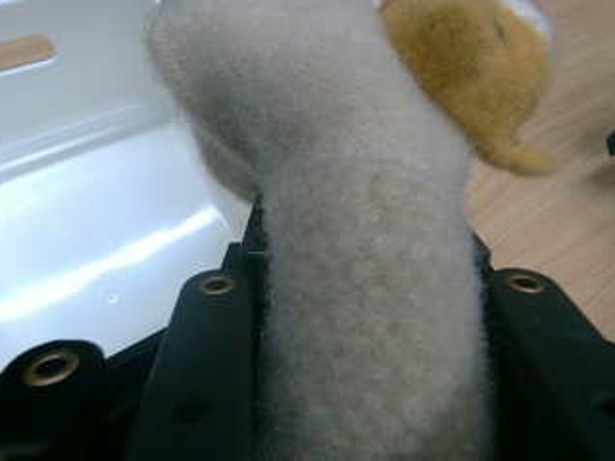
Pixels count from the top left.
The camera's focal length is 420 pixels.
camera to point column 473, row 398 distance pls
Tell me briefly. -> 6.3 centimeters from the camera.
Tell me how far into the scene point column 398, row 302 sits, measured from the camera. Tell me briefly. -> Its depth is about 6.5 centimeters.
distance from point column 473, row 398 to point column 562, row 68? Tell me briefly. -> The distance is about 47.3 centimeters.
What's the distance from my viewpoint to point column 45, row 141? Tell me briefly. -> The camera is 29.1 centimeters from point column 45, row 141.
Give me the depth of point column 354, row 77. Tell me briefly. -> Approximately 8.3 centimeters.
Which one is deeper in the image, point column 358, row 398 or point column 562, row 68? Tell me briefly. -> Point column 562, row 68 is further away.
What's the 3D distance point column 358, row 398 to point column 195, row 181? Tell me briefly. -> 26.3 centimeters or so.
